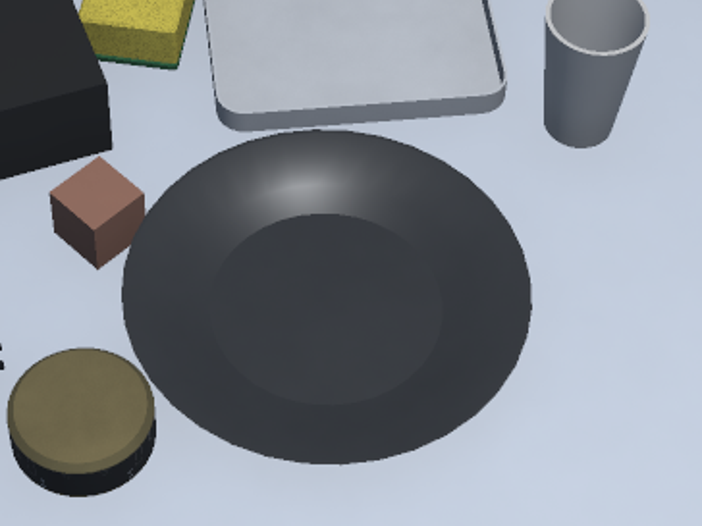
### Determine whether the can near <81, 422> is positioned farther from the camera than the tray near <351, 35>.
No.

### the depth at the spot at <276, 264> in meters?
1.31m.

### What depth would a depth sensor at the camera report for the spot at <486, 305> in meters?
1.29m.

